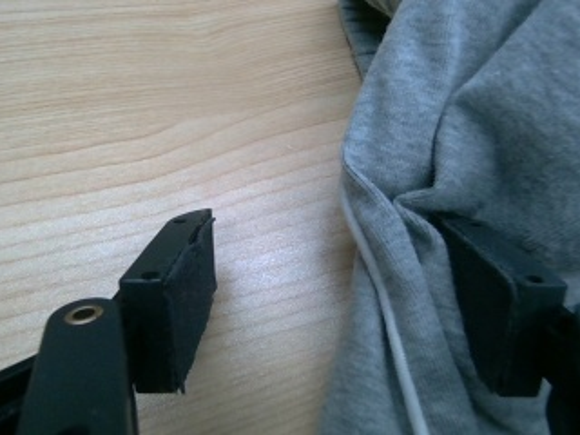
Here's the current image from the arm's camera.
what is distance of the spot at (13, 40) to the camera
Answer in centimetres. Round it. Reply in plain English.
Somewhere near 16 centimeters.
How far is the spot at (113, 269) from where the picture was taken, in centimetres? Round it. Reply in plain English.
Close to 11 centimeters.
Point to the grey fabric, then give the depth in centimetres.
(533, 109), 8 centimeters
